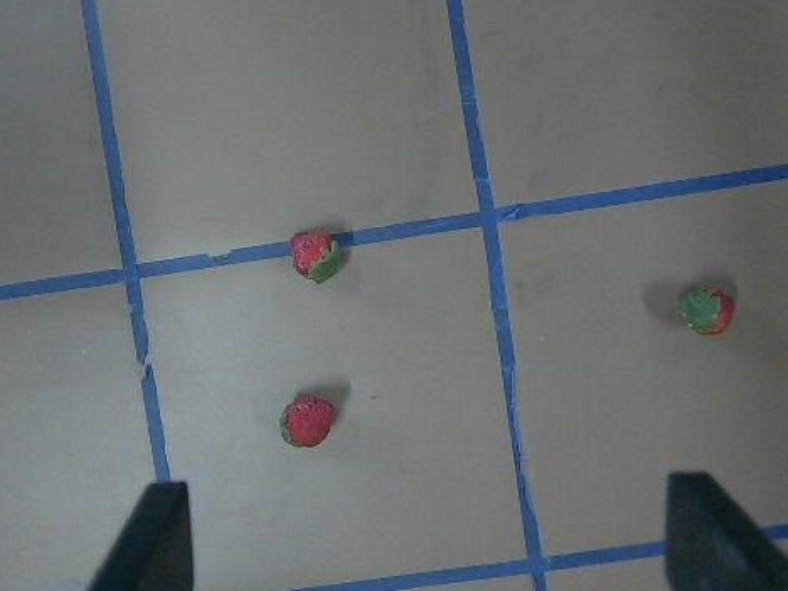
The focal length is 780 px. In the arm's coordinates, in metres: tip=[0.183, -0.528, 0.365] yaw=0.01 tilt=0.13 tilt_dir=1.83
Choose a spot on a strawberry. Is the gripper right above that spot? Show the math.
Strawberry: at (319, 255)
Going straight down, the gripper lands at: (407, 313)
Error right in the picture ~ -0.056 m
Error up in the picture ~ 0.042 m
Picture right, in the arm's axes = (cos(yaw), sin(yaw)) = (cos(0.01), sin(0.01)) = (1.000, 0.010)
Picture up, in the arm's axes = (-sin(yaw), cos(yaw)) = (-0.010, 1.000)
Move = error right * picture right + error up * picture up = -0.056 * (1.000, 0.010) + 0.042 * (-0.010, 1.000) = (-0.056, 0.041) m
New position = tip + move = (0.183, -0.528) + (-0.056, 0.041) = (0.127, -0.487) m
Length of the move = sqrt((-0.056)**2 + 0.041**2) = 0.069 m
Lined up (within 0.02 m)? 0.069 >= 0.02, so no
